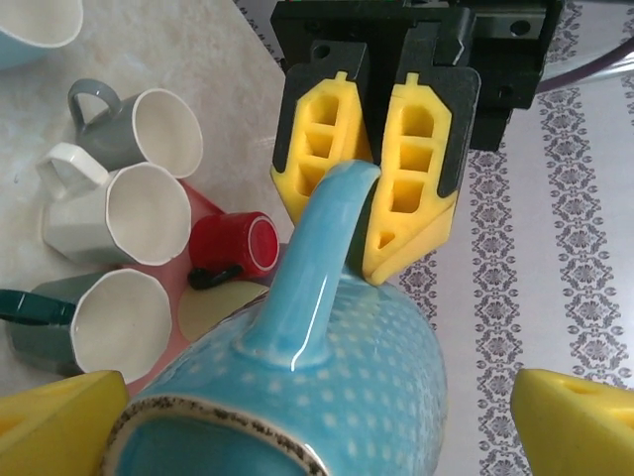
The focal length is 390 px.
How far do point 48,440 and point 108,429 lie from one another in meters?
0.019

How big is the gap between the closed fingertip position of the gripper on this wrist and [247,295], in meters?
0.364

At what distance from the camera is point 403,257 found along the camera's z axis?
12.7cm

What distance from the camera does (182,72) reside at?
51.3cm

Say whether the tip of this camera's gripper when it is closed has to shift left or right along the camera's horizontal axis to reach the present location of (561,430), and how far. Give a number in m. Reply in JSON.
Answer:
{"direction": "right", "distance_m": 0.048}

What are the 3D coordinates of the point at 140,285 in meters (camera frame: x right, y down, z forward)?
(-0.142, 0.034, 0.311)

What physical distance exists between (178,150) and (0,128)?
0.465ft

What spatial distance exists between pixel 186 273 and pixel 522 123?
686 millimetres

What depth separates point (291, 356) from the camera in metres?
0.069

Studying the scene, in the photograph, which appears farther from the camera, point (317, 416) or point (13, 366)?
point (13, 366)

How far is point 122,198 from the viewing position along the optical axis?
0.340m

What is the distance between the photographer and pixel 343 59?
13.1cm

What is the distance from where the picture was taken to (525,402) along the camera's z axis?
89mm

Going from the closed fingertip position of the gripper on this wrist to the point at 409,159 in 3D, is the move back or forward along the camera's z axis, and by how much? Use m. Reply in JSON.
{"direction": "forward", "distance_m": 0.033}

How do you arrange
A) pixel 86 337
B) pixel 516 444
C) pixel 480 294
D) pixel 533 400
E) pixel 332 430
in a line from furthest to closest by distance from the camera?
pixel 480 294 → pixel 516 444 → pixel 86 337 → pixel 533 400 → pixel 332 430

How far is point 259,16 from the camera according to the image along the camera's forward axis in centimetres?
72.0

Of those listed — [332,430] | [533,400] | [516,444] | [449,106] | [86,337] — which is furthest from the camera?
[516,444]

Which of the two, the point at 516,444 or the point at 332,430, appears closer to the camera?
the point at 332,430

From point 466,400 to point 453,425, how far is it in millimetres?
46

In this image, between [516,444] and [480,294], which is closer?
[516,444]

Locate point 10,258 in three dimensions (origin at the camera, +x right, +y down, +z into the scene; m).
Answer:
(-0.254, 0.013, 0.319)

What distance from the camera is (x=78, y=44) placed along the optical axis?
38.7cm

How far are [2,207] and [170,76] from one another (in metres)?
0.265

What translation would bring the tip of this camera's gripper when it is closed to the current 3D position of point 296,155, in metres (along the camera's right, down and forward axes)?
(-0.008, -0.065, 0.040)

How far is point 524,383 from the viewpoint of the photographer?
0.089 metres

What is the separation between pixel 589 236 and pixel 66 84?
754 mm

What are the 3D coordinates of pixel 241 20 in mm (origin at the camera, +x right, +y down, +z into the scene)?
(-126, -368, 641)
